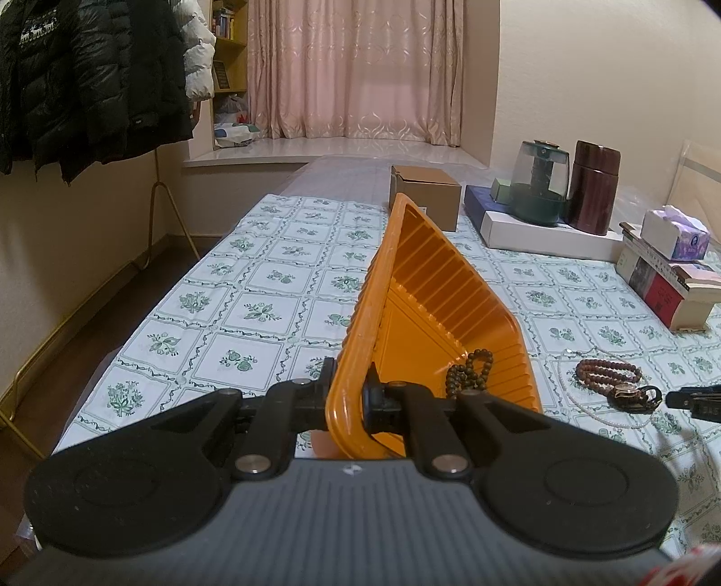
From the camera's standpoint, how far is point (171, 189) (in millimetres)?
1523

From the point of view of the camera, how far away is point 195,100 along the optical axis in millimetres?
876

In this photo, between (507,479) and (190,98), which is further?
(190,98)

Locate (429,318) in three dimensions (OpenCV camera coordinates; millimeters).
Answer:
(82, 35, 345)

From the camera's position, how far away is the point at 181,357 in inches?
12.91

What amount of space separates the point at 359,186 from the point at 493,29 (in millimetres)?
1112

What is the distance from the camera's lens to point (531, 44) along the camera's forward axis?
1031 mm

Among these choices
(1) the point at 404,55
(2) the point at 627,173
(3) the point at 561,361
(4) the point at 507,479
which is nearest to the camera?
(4) the point at 507,479

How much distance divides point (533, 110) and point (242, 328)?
1491 millimetres

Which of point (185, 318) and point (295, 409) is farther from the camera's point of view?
point (185, 318)

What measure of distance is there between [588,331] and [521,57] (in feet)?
4.341

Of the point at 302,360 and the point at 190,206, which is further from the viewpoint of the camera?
the point at 190,206

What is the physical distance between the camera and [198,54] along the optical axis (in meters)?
0.785

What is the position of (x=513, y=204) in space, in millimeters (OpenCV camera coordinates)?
(330, -165, 614)

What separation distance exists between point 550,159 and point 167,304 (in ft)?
2.303

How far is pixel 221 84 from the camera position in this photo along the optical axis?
5.978 ft

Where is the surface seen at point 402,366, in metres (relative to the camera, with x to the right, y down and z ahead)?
(0.040, 0.064, 0.260)

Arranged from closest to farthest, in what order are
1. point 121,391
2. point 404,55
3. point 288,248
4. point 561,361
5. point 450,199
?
1. point 121,391
2. point 561,361
3. point 288,248
4. point 450,199
5. point 404,55

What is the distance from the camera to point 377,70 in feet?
5.944

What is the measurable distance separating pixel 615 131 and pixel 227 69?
2394 millimetres

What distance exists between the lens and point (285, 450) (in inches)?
2.55

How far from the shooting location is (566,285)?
1.634ft
